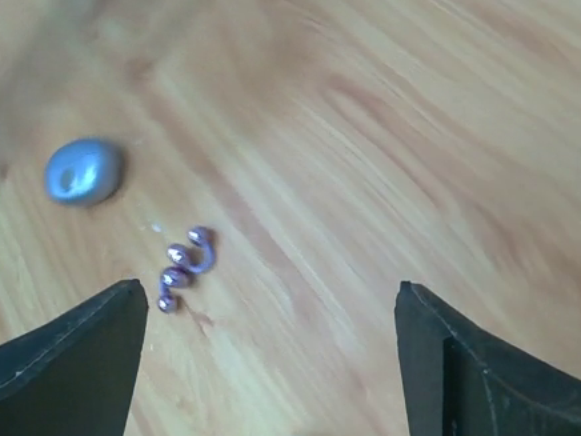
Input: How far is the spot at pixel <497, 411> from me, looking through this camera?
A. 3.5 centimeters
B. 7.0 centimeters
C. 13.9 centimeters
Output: B.
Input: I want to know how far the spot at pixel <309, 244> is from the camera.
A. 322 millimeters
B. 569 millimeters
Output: A.
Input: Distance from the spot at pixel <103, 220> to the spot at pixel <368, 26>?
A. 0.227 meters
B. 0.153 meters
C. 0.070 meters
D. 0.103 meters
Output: A.
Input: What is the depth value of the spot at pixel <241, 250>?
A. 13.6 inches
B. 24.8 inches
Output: A.
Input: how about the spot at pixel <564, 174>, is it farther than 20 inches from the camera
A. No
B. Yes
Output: A.
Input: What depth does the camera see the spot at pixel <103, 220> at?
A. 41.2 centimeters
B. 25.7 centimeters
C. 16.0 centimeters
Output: A.
